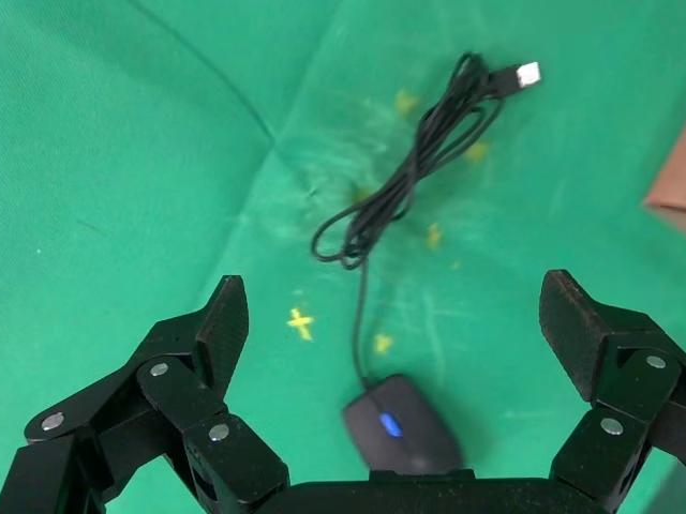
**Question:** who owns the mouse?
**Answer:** can't tell from the photo

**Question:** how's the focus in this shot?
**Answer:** a bit soft, slightly blurry

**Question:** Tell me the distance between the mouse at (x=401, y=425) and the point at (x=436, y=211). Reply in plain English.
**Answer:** They're about 0.141 m apart.

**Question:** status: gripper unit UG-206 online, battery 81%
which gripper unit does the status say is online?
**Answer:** The status says unit UG-206 is online.

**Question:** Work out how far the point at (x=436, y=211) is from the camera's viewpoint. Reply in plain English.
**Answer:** Approximately 0.292 m.

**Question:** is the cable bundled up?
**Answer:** Yes, most of it is folded into a bundle.

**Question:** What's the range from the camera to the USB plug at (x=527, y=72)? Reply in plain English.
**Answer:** It's about 0.276 m away.

